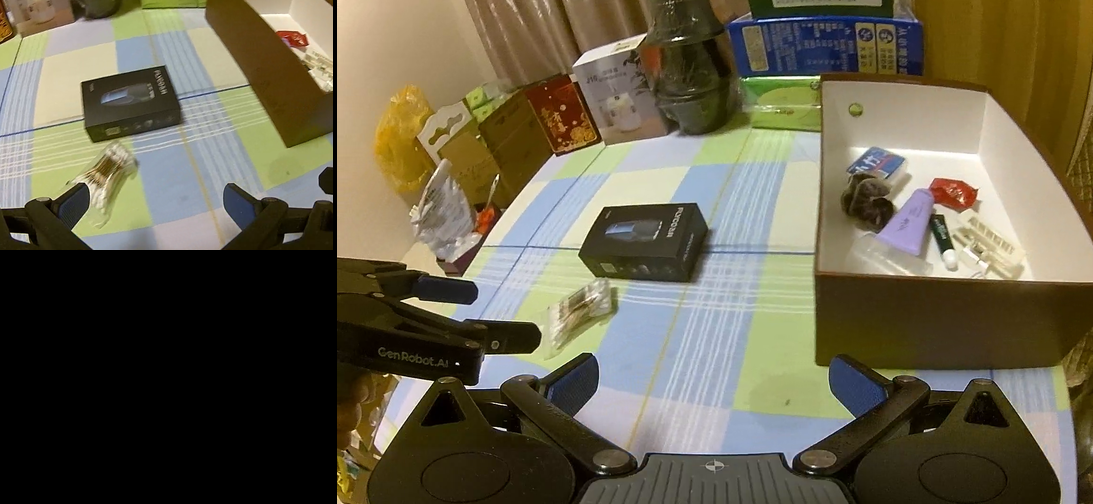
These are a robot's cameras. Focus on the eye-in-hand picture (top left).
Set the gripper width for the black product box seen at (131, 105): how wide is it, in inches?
about 4.9 inches
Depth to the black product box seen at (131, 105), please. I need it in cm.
about 31.5 centimetres
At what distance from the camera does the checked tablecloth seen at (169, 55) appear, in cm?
about 43.2 centimetres
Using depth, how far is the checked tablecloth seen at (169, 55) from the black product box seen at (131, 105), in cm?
about 16.4 centimetres
